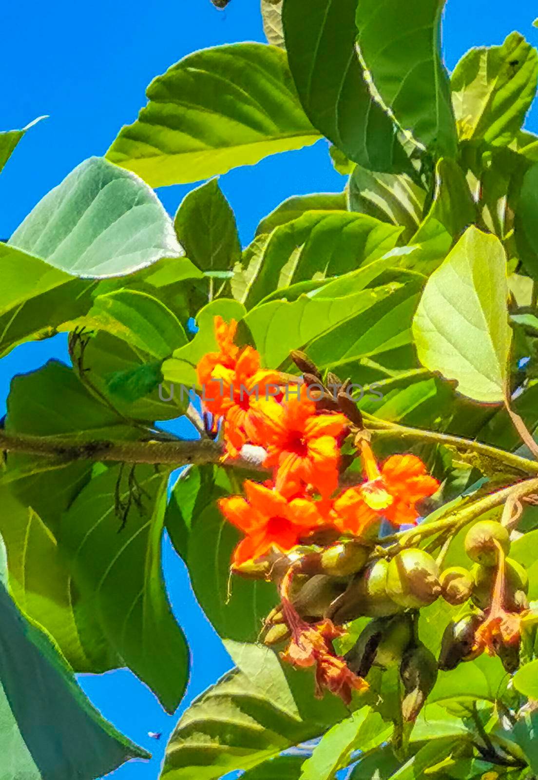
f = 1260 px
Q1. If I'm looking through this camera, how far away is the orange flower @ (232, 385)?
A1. 419 millimetres

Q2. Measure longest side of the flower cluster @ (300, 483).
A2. 116 millimetres

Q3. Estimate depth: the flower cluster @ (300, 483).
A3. 382 millimetres

